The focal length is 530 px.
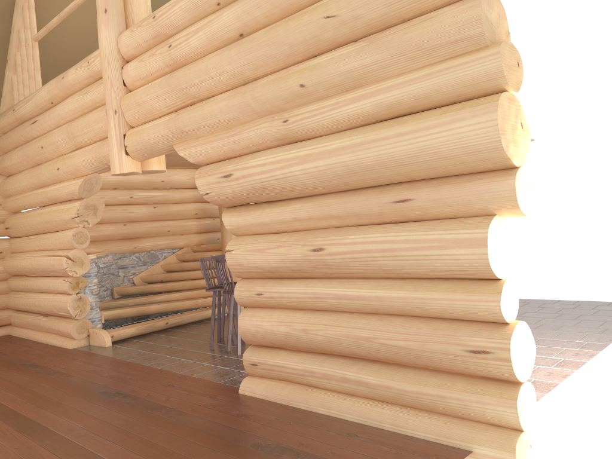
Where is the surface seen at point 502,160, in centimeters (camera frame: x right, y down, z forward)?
(133, -47, 358)

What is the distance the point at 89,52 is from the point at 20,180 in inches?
127

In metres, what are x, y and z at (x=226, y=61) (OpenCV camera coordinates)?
(-0.82, -1.72, 5.45)

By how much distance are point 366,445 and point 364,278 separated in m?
1.33

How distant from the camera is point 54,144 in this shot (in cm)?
873

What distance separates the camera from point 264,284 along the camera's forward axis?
531 centimetres

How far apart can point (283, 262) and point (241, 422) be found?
1.48m

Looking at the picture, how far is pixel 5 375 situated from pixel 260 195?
4.78 meters

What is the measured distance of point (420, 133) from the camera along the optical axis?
3.87 m

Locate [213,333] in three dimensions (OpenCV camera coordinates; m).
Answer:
(-1.39, 1.56, 7.92)

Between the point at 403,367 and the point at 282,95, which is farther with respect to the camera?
the point at 282,95

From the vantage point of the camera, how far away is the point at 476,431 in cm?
374

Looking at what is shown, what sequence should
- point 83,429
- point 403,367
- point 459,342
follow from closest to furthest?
point 459,342, point 403,367, point 83,429

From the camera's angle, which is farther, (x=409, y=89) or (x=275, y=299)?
(x=275, y=299)

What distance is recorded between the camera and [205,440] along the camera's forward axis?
14.2ft

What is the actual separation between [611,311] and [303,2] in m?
6.44

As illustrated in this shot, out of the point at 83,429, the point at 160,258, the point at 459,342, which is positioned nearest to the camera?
the point at 459,342

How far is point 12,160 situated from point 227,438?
8.19m

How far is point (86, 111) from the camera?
8.13 meters

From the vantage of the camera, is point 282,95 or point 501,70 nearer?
point 501,70

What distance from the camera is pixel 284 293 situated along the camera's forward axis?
5.07m

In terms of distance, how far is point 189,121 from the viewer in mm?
5964

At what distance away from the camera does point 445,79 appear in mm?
3792
